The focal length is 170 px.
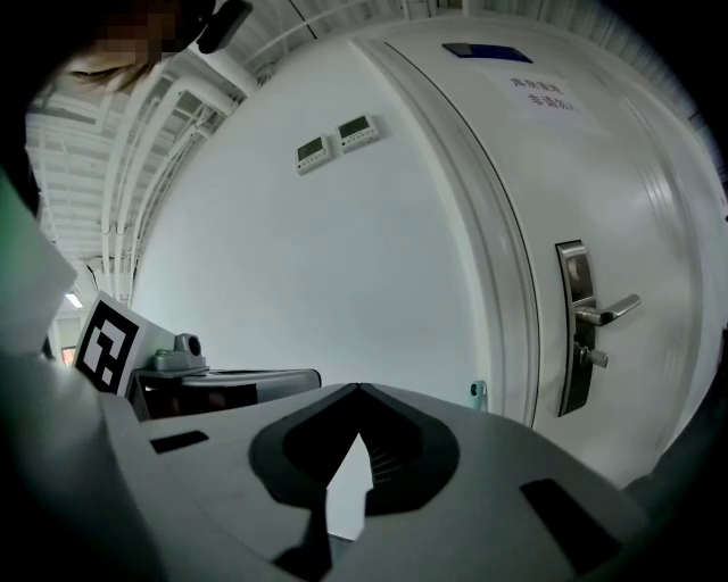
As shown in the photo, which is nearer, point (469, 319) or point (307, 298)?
point (469, 319)

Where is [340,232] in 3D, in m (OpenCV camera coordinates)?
(-0.043, -0.116, 0.309)

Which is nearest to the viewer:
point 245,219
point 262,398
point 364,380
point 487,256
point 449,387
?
point 262,398

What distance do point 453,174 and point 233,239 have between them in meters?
0.549

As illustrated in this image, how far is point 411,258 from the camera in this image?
0.272 m

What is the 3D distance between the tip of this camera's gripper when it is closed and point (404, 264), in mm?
212

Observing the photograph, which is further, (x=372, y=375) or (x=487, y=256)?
(x=372, y=375)

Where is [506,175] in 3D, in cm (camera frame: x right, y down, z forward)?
(24.6, -20.5, 20.9)

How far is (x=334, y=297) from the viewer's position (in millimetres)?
317

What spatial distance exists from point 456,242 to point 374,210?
14.9cm

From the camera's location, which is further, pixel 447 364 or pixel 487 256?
pixel 447 364

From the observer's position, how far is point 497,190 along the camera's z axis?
21.7 cm

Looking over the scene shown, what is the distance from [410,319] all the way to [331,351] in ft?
0.535

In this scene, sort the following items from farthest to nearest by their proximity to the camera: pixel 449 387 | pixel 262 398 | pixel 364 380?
pixel 364 380
pixel 449 387
pixel 262 398

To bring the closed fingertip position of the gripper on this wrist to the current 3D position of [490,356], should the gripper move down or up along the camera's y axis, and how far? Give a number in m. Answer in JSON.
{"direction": "down", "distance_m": 0.040}

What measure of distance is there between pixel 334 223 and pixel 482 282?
0.892 ft

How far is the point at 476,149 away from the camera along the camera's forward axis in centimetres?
22.0

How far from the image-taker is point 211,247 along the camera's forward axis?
0.457 m

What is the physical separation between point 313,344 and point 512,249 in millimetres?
396

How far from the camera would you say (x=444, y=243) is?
0.255 m

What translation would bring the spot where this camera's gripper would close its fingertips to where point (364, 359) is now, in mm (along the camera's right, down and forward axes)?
(9, 67, 197)

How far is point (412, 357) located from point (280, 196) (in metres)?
0.449

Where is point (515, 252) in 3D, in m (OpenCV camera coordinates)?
(0.238, -0.065, 0.214)

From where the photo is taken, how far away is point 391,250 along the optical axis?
0.924 ft

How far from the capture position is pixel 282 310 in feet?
1.177

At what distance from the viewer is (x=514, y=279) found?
0.213 meters

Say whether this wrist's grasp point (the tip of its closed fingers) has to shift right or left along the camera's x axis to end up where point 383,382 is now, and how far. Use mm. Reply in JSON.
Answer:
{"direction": "right", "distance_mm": 44}
